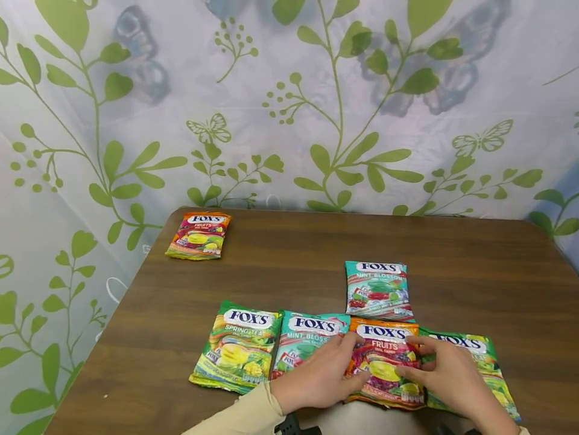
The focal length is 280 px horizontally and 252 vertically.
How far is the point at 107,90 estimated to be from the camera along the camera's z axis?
56.2 centimetres

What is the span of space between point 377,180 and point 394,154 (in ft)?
0.287

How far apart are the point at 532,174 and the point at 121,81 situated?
36.17 inches

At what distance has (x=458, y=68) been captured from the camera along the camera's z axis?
479 millimetres

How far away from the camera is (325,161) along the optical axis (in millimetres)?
691

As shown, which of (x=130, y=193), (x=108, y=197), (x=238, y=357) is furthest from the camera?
(x=130, y=193)

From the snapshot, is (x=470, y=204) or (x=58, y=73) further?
(x=470, y=204)

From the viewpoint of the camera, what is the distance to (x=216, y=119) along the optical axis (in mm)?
648

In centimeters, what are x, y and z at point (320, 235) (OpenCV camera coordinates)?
(8.2, 5.3, 73.7)

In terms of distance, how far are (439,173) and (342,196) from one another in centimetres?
23.9

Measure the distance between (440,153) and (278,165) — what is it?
1.253ft

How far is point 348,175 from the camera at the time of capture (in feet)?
2.338

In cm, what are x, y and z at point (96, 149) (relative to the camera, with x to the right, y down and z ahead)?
(-41.4, -16.2, 61.5)

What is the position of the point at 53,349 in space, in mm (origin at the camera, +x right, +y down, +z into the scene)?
(-437, 270, 530)

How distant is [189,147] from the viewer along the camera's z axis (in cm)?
74.9

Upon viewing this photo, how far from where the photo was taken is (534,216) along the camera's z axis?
0.747m

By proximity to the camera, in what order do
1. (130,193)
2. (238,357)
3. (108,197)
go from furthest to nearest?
(130,193) → (108,197) → (238,357)

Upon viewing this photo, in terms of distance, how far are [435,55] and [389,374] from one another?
23.39 inches

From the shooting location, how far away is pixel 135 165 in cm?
68.9

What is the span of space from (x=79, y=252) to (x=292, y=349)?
0.456 metres

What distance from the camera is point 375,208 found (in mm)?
777

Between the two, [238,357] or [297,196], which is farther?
[297,196]

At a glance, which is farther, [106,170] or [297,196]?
[297,196]
